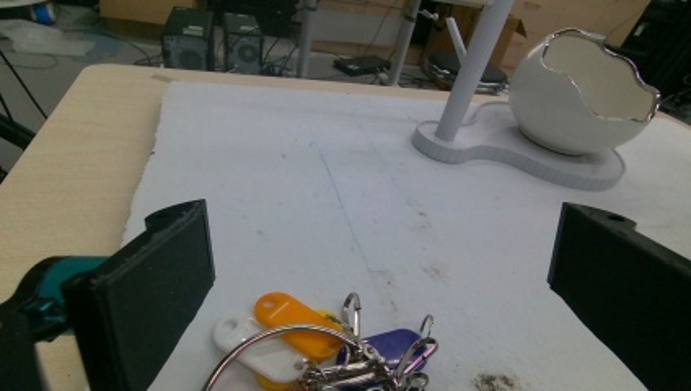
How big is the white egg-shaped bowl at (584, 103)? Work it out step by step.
Actual size: about 12.4 cm
Opposite edges: (527, 56), (628, 139)
Size in pixels = sqrt((628 - 527)^2 + (139 - 56)^2) = 131 px
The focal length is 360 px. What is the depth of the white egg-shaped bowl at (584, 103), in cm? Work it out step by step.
Distance = focal length * actual size / size in pixels = 360 * 12.4 / 131 = 34.1 cm
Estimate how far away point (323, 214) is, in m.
0.252
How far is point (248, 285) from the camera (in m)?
0.194
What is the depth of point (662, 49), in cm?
255.7
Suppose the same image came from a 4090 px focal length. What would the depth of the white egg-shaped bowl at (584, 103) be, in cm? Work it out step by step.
Distance = focal length * actual size / size in pixels = 4090 * 12.4 / 131 = 387.1 cm
